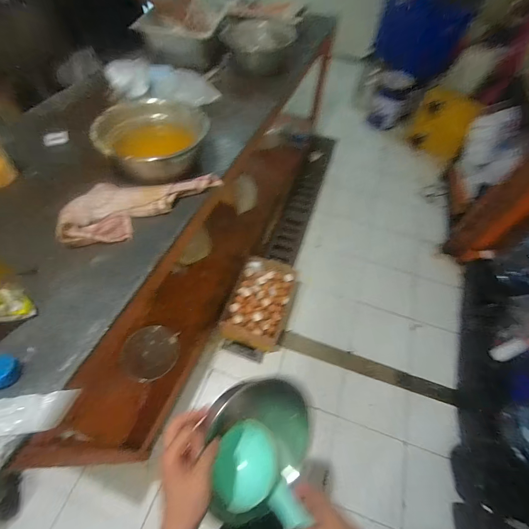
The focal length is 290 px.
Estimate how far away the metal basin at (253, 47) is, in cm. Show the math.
Opposite edges: (219, 37), (297, 37)
True size ≈ 34.9 cm
Apparent size = 297 - 219 = 78 px
Depth = focal length × true size / apparent size = 290 × 34.9 / 78 = 129.8 cm
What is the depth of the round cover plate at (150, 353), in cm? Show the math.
Opposite edges: (121, 353), (179, 353)
True size ≈ 25.0 cm
Apparent size = 179 - 121 = 58 px
Depth = focal length × true size / apparent size = 290 × 25.0 / 58 = 125.0 cm
